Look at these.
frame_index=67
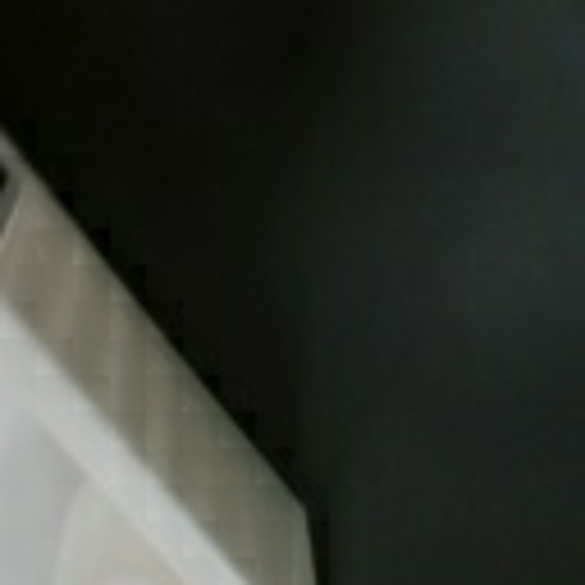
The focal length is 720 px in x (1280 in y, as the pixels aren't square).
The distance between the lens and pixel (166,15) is 0.130 m.
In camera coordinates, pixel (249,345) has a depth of 0.146 m.
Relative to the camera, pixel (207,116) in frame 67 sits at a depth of 0.135 m.
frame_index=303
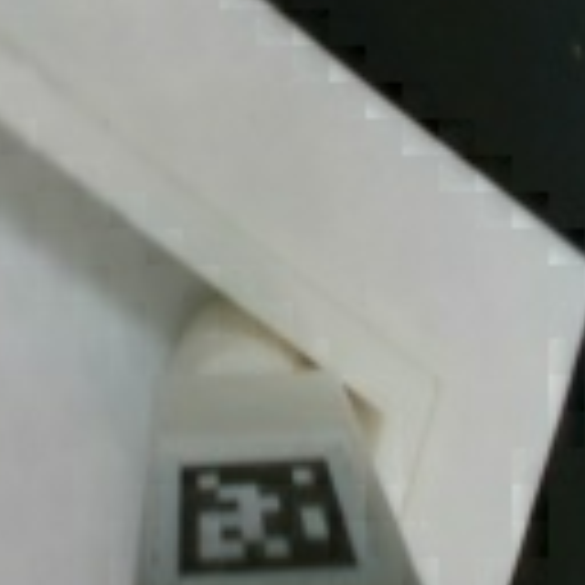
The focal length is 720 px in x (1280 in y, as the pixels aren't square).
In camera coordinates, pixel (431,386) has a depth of 0.122 m.
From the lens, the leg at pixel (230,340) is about 0.125 m away.
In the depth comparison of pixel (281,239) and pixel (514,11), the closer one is pixel (281,239).
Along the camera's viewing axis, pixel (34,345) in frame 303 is 0.142 m out.
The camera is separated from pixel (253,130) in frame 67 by 0.137 m.
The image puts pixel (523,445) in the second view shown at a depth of 0.125 m.
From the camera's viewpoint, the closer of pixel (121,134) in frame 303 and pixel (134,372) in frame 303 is pixel (121,134) in frame 303.
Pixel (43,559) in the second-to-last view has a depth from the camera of 0.151 m.
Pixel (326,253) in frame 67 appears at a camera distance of 0.144 m.
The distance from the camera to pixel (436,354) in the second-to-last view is 0.151 m.
